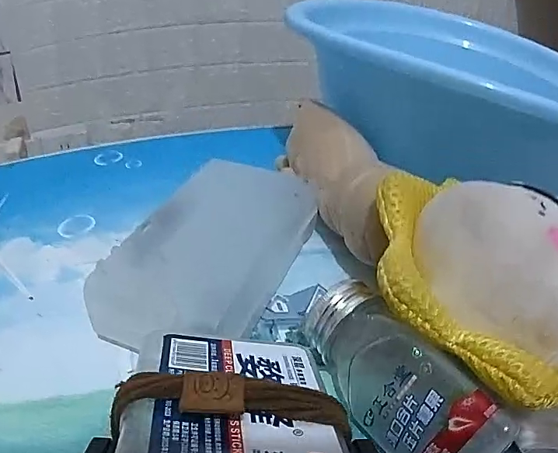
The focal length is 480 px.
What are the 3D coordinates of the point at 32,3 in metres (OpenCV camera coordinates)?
(-0.359, -0.366, 0.611)

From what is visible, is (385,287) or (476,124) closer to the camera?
(385,287)

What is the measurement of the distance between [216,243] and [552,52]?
0.346m

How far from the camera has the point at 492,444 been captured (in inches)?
4.62

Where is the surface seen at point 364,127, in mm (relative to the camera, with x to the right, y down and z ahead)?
(48, -57, 262)

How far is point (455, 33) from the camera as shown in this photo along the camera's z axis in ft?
1.253

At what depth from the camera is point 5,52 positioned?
2.102ft

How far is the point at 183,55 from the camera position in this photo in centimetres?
74.0

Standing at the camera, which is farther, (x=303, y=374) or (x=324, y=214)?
(x=324, y=214)

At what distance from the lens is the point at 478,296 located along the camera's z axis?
0.135 meters

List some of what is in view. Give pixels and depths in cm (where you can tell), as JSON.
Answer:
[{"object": "frosted plastic box", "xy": [202, 256], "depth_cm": 18.1}, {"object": "white plush rabbit", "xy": [496, 270], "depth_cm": 13.5}, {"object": "brown hair tie", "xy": [217, 399]}, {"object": "blue basin", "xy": [458, 92], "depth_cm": 19.5}, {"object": "clear bottle", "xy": [412, 395]}]

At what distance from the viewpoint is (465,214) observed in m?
0.149

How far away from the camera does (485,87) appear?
0.188 m

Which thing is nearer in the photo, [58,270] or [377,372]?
[377,372]

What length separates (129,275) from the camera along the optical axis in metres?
0.170

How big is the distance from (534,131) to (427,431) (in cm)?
15.5

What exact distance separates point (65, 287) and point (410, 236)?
0.500ft

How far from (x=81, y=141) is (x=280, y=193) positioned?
66.4 centimetres
